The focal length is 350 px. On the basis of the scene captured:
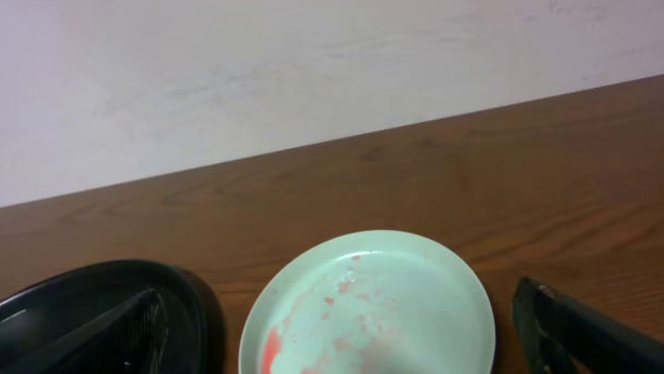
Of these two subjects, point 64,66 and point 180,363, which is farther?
point 64,66

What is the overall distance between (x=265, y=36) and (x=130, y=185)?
37.7 cm

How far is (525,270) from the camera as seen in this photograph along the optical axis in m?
0.30

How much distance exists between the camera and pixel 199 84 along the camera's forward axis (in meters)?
0.57

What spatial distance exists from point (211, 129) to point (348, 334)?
1.500 ft

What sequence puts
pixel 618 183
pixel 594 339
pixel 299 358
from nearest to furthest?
pixel 594 339 → pixel 299 358 → pixel 618 183

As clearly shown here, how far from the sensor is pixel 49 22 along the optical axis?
1.720ft

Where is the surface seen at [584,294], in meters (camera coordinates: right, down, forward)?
(0.193, 0.082, 0.268)

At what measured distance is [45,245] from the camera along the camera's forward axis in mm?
523

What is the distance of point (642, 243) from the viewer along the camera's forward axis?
29.6 cm

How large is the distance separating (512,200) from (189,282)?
1.149 feet

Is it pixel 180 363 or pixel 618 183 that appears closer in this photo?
pixel 180 363

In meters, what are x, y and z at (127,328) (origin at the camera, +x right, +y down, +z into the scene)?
(-0.047, 0.032, 0.079)

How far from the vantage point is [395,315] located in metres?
0.28

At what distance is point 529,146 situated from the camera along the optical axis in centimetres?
46.7

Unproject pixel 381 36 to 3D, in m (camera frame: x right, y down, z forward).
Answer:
(0.075, -0.232, 0.537)

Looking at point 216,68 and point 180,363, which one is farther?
point 216,68

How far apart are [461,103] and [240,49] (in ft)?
1.22

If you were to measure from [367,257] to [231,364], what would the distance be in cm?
14.5

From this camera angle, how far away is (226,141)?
24.48 inches

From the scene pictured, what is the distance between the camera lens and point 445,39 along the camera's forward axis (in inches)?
21.24

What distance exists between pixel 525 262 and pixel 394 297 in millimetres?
121

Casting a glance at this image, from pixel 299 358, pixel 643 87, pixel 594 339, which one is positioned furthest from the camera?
pixel 643 87
